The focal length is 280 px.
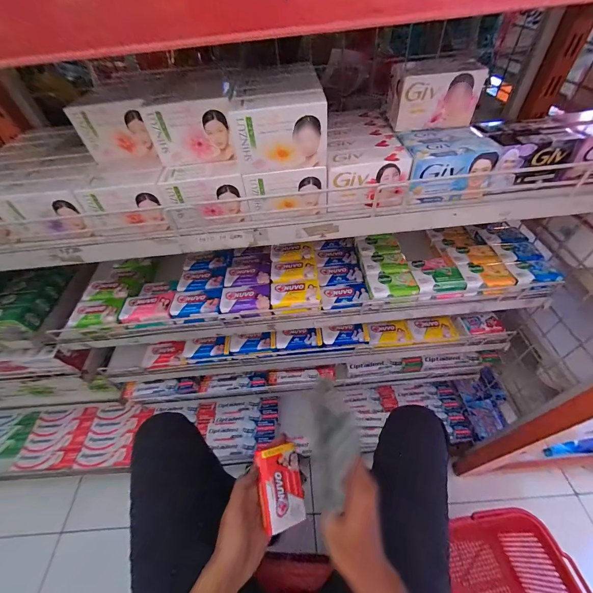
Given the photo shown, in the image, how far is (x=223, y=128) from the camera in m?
0.306

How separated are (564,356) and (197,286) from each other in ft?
2.251

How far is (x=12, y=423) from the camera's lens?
87.7cm

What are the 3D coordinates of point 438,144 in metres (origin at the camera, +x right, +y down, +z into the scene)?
(0.161, -0.172, 0.321)

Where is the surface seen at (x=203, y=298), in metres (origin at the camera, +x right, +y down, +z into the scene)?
(-0.158, 0.003, 0.477)

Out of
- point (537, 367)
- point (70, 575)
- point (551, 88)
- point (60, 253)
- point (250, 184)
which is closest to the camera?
point (250, 184)

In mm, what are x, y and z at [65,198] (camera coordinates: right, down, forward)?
(-259, -110, 317)

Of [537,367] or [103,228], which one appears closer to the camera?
[103,228]

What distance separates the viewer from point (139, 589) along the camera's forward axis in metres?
0.407

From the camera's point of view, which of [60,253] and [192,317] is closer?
[60,253]

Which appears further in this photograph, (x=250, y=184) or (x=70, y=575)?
(x=70, y=575)

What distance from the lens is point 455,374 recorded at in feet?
2.360

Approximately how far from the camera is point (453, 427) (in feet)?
2.821

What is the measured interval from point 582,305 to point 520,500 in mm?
740

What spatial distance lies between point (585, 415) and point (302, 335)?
0.486 metres

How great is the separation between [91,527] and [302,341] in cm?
94.5

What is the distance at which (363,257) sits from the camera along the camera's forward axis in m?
0.520

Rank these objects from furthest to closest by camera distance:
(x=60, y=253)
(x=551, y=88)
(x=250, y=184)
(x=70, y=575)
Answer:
1. (x=70, y=575)
2. (x=551, y=88)
3. (x=60, y=253)
4. (x=250, y=184)

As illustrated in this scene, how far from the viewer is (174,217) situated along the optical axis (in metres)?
0.338

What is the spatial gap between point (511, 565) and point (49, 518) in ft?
4.315

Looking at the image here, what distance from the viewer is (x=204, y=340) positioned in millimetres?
591

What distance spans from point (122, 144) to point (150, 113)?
8.1 centimetres

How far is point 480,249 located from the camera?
0.512m
